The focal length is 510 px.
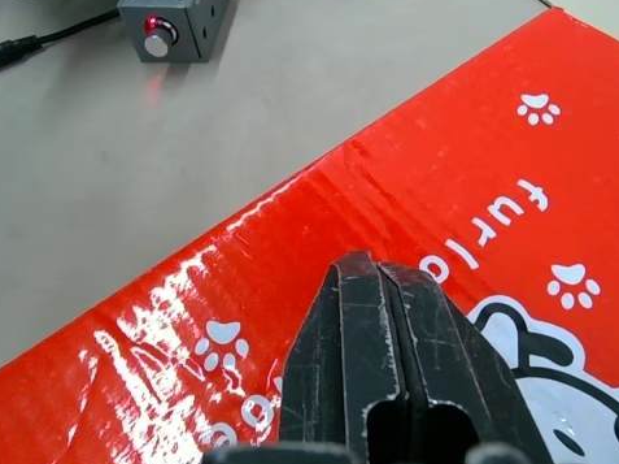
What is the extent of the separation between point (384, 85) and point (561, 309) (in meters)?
0.144

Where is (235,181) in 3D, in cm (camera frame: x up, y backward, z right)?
(2.0, -20.5, -2.9)

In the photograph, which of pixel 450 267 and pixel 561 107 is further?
pixel 561 107

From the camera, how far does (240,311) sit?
0.408 ft

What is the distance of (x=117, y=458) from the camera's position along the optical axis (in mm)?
107

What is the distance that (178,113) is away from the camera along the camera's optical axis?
0.792 feet

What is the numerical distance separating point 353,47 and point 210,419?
202 mm

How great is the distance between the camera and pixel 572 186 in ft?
0.453

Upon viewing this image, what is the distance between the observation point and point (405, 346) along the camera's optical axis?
0.216 feet

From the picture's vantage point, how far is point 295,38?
26.6 cm

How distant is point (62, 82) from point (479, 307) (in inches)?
9.22

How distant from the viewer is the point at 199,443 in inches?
4.23

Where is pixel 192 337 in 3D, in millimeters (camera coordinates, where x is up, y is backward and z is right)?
(-25, -122, -27)

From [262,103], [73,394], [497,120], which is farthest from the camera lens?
[262,103]

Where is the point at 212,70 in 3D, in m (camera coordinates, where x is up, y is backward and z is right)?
(0.079, -0.257, -0.048)

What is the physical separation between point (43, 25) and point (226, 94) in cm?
12.1

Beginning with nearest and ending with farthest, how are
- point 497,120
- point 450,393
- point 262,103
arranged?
point 450,393
point 497,120
point 262,103

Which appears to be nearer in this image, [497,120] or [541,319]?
[541,319]

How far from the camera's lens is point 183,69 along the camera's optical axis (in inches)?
10.23

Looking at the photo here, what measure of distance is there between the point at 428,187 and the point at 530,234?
0.030m

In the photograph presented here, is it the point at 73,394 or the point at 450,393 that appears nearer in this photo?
the point at 450,393

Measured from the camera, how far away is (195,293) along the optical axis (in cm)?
12.9

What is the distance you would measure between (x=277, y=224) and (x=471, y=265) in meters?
0.053
